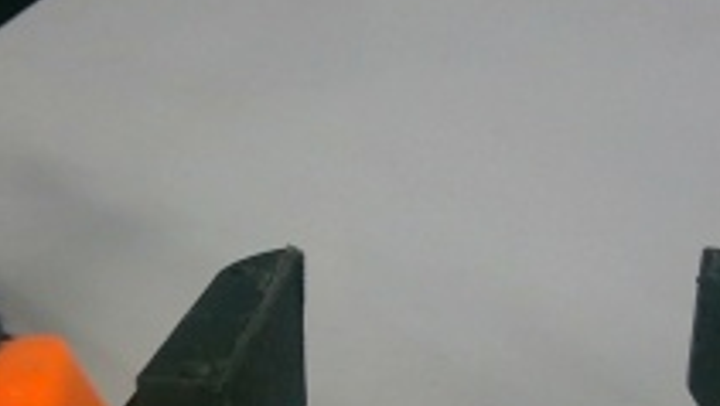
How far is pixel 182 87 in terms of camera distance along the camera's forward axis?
16.90 inches

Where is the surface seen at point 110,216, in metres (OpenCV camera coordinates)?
(-0.118, 0.007, 0.367)

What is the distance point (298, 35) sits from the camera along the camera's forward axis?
1.412 feet

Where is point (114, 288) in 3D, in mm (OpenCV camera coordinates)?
(-106, 38, 333)

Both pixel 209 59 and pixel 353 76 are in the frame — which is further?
pixel 209 59

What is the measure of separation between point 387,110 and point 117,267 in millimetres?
143

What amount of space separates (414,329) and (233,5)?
282 mm

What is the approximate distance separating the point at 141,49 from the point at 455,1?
0.194m

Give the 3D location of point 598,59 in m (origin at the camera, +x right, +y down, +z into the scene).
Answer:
(0.112, -0.067, 0.343)

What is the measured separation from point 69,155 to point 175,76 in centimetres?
7.2

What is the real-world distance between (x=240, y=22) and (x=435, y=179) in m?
0.198

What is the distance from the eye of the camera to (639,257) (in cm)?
26.2

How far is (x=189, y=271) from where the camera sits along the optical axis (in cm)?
32.6

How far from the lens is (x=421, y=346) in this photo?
0.868 ft

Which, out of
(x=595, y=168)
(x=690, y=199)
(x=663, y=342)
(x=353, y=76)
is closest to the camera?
(x=663, y=342)

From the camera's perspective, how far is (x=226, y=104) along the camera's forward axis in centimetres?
40.5

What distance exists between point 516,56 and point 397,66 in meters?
0.061

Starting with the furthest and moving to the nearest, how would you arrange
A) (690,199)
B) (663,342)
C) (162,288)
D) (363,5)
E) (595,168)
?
(363,5), (162,288), (595,168), (690,199), (663,342)

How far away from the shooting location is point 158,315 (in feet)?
1.029

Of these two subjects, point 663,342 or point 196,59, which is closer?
point 663,342

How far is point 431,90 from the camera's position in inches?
14.30

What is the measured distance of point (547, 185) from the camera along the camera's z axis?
0.299 meters
